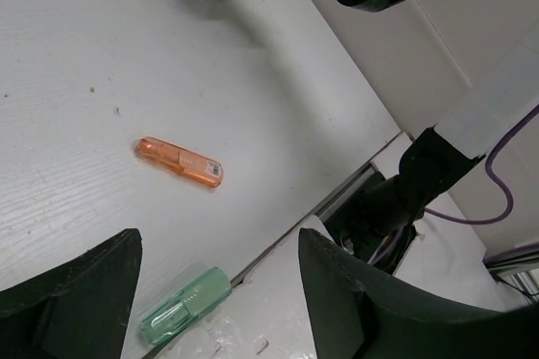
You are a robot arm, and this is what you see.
On the screen, which way vertically is the orange USB stick at (179, 162) from the green USB stick at (184, 310)? Up or down? Answer in JSON.

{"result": "up"}

Are the fingertips left or right of the orange USB stick at (179, 162) from this viewpoint? Answer in JSON.

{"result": "right"}

From the camera's viewpoint, is the green USB stick at (184, 310) to the left of the gripper? Answer in JSON.

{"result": true}

